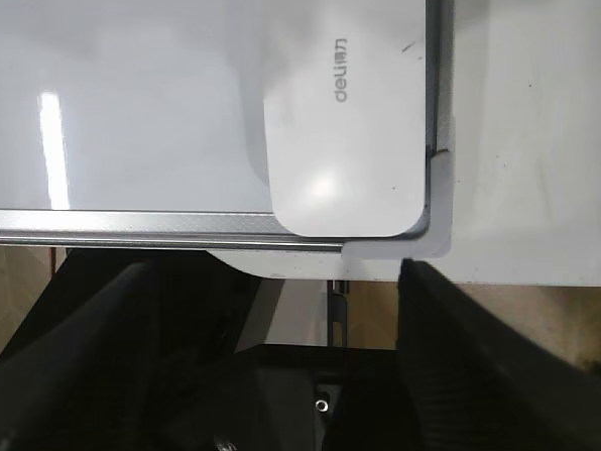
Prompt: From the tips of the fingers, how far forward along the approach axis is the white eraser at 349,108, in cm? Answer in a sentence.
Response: Projected onto the approach axis, the distance from the fingertips to the white eraser at 349,108 comes to 8 centimetres.

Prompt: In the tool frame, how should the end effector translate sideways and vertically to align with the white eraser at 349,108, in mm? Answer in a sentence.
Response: The sideways and vertical offset from the gripper's axis to the white eraser at 349,108 is 29 millimetres right and 25 millimetres up.

